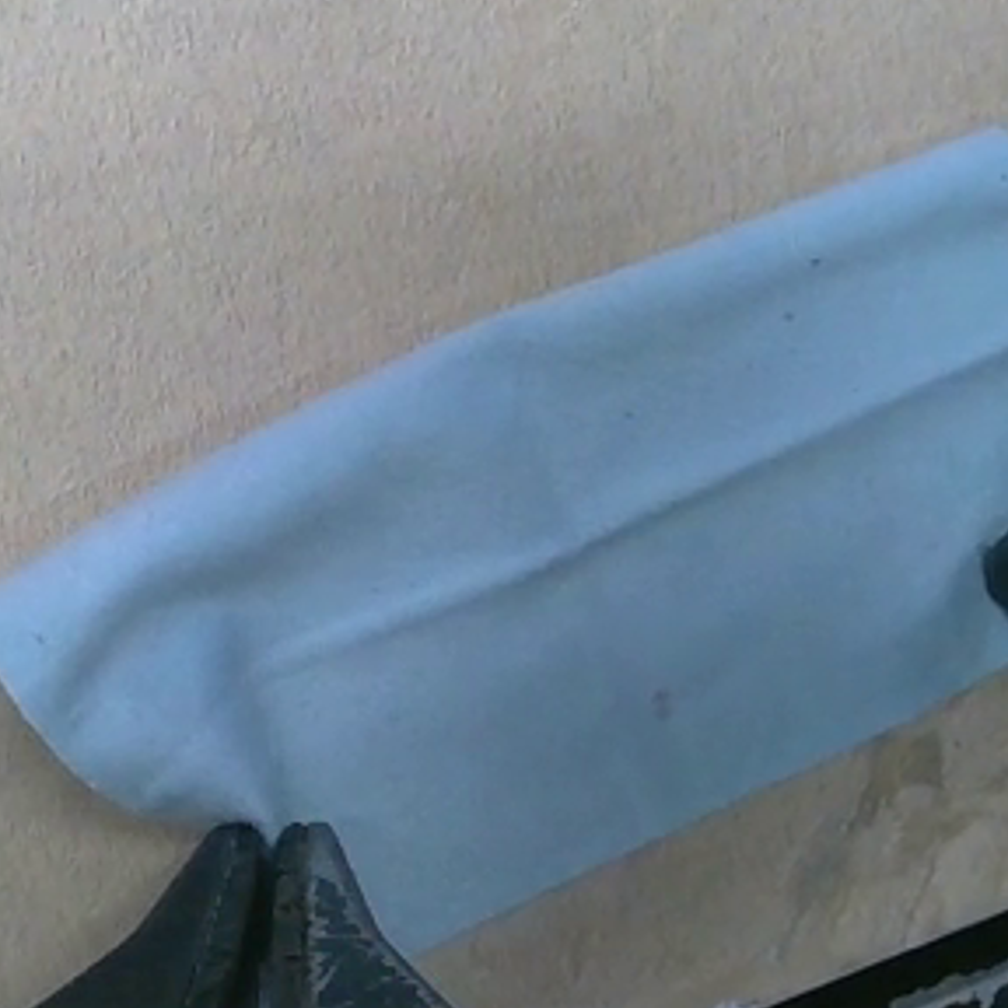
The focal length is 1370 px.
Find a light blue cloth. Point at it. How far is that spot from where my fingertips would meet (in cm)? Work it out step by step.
Where the fingertips would meet: at (271, 853), depth ≈ 14.8 cm
Light blue cloth: at (614, 558), depth ≈ 16.4 cm
Forward = object depth - fingertip depth = 16.4 - 14.8 = 1.6 cm
Right of the fingertips ≈ 4.0 cm
Down from the fingertips ≈ -3.3 cm
Distance = √(forward² + right² + down²) = √(1.6² + 4.0² + (-3.3)²) = 5.4 cm
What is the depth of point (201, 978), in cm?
10.0
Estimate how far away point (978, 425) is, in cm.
17.4
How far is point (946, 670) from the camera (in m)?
0.179
